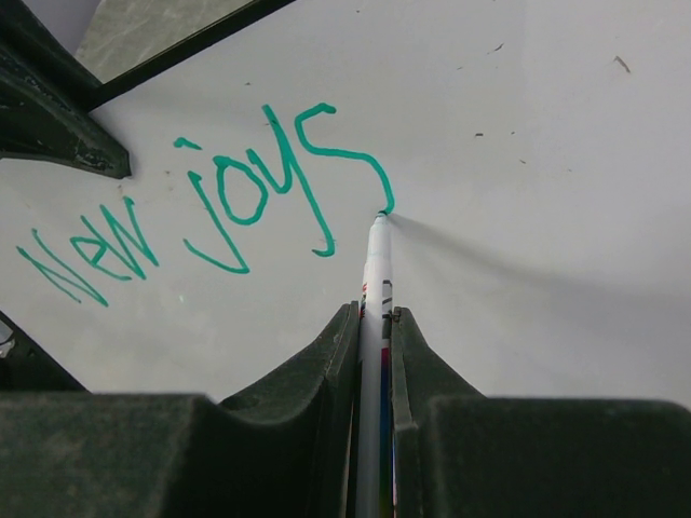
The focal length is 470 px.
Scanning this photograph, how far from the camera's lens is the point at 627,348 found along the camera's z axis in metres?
0.194

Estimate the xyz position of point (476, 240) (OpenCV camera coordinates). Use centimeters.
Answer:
(5.3, -0.8, 18.3)

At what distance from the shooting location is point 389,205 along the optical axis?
0.606 feet

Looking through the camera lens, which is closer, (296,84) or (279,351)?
(296,84)

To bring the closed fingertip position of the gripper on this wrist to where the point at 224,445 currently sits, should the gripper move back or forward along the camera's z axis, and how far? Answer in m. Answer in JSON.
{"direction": "back", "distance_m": 0.107}

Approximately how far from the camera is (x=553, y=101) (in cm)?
14.7

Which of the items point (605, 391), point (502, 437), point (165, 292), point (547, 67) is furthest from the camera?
point (165, 292)

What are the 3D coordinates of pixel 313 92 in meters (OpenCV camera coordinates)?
(-0.011, -0.059, 0.167)

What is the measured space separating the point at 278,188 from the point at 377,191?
4.1cm

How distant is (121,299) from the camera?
10.16 inches

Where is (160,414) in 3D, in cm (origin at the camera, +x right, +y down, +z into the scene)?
(-1.3, 1.1, 3.4)

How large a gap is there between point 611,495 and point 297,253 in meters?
0.187

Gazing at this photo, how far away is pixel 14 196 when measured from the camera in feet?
0.769

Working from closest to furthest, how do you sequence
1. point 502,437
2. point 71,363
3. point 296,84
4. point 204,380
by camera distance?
point 502,437 → point 296,84 → point 204,380 → point 71,363

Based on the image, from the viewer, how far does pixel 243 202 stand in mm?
202

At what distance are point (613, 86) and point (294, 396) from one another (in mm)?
135

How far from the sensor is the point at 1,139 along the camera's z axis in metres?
0.196

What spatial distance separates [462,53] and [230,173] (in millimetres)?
102

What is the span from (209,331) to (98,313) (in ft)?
0.213

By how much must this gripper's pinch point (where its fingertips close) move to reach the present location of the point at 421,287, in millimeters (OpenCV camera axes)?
(23, -5, 55)

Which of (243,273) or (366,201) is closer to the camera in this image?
(366,201)

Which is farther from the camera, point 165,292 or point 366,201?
point 165,292

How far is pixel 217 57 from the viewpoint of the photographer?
169mm

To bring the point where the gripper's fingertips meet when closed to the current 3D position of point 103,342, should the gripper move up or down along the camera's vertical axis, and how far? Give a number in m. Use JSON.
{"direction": "down", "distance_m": 0.030}

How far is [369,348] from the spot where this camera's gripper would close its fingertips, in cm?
2.8

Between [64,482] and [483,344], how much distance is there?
0.202 m

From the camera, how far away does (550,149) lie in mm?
155
